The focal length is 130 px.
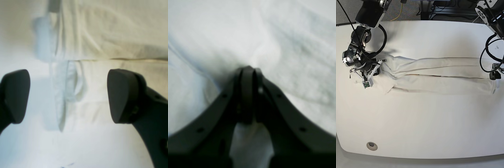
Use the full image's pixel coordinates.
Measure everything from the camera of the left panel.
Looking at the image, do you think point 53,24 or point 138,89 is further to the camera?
point 53,24

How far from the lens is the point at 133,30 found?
170 mm

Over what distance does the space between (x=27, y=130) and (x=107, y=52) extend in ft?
0.45

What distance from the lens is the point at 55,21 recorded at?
0.15 meters

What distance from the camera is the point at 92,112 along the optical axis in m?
0.16

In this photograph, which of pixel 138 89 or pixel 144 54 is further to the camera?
pixel 144 54

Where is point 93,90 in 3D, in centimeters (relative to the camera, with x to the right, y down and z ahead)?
(1.2, 0.9, 16.2)

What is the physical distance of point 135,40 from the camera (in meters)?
0.17

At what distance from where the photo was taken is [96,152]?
16.8cm

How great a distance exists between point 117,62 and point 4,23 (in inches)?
5.56

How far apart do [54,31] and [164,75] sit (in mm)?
159

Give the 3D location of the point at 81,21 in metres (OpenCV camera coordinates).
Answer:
(-0.003, -0.075, 0.153)

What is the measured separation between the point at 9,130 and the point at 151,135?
0.476 feet

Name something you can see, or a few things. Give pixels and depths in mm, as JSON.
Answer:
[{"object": "T-shirt", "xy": [130, 47], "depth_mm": 171}]

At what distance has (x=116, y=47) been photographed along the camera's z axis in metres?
0.17

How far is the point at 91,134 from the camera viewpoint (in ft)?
0.54

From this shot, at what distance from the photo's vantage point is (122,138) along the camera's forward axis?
17.6 cm
